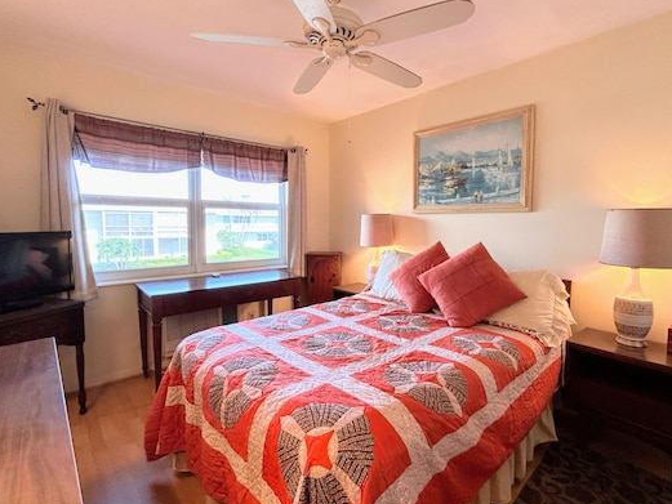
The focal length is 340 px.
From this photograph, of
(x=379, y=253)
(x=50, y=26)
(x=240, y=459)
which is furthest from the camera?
(x=379, y=253)

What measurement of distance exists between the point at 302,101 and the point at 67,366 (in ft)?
9.49

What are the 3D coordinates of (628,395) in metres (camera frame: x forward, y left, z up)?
(1.74, -1.57, -0.77)

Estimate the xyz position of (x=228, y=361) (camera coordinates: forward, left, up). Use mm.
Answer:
(1559, 456, -474)

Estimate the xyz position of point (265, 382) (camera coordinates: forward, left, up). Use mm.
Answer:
(1369, 264, -499)

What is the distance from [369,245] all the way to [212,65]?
1924mm

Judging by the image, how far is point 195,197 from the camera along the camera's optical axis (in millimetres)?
3275

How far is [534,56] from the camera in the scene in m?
2.28

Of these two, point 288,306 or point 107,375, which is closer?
point 107,375

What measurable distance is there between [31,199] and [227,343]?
77.2 inches

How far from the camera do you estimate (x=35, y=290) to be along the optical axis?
2.38 metres

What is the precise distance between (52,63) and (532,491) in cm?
396

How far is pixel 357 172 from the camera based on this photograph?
3.74 meters

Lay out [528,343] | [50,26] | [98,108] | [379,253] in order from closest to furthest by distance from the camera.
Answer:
[528,343], [50,26], [98,108], [379,253]

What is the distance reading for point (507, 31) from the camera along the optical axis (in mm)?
1992

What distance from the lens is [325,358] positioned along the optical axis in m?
1.57

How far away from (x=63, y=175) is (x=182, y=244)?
983 mm

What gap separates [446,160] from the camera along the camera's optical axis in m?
2.85

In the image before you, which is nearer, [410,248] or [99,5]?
[99,5]

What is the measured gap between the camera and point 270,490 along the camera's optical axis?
119cm

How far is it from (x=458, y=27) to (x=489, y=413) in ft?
6.87

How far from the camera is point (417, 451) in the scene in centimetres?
110

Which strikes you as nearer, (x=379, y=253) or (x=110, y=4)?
(x=110, y=4)
